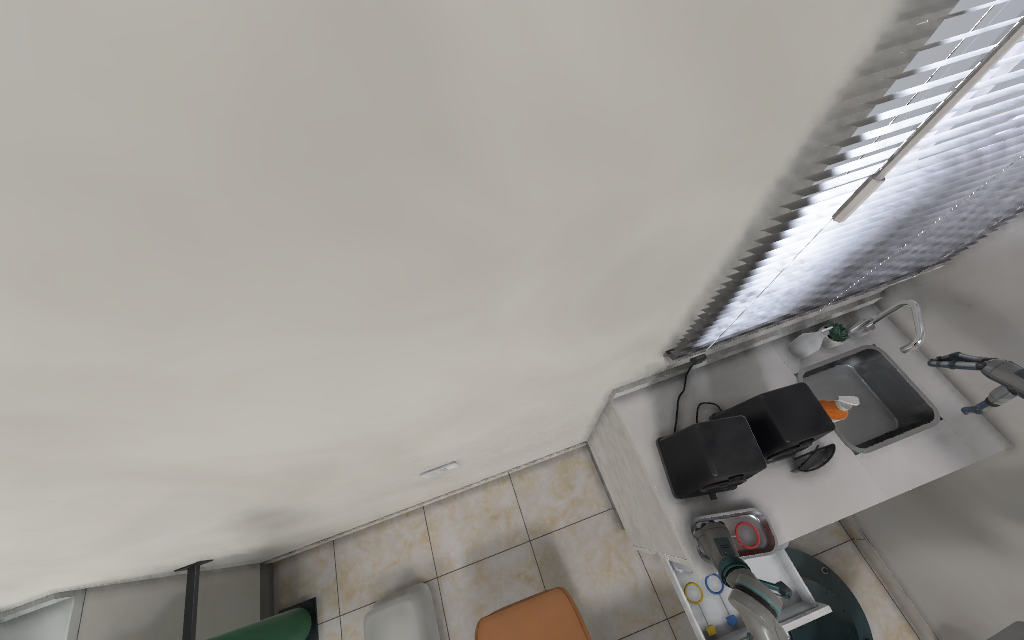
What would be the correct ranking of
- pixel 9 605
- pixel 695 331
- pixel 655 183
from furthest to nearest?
1. pixel 9 605
2. pixel 695 331
3. pixel 655 183

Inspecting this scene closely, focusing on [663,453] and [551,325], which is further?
[663,453]

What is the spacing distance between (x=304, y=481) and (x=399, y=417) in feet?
1.226

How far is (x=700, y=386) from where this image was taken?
3.914ft

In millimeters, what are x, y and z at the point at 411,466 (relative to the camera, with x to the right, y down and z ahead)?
(-308, 449, 1145)

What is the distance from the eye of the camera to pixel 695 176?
0.428m

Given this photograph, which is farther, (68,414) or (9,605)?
(9,605)

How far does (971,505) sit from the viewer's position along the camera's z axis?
1197 mm

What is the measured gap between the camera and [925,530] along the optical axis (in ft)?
4.492

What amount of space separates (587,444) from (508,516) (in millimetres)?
528

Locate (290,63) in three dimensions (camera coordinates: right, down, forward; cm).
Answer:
(-13.0, -15.1, 21.9)

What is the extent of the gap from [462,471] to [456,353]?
105.3 centimetres

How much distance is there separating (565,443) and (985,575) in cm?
142.9

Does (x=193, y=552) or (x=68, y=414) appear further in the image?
(x=193, y=552)

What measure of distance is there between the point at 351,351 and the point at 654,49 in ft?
1.510

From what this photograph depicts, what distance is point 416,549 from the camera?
180.4cm

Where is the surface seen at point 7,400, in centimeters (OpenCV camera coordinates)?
(-49.9, 8.0, 36.9)

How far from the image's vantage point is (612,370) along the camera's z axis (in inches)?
38.79

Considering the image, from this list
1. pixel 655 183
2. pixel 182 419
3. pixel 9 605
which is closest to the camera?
pixel 655 183

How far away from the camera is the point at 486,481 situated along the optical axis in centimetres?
189.3

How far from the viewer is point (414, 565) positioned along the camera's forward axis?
1773 mm

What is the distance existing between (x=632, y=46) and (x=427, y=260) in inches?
10.16

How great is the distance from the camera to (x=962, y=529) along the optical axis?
124.6 centimetres
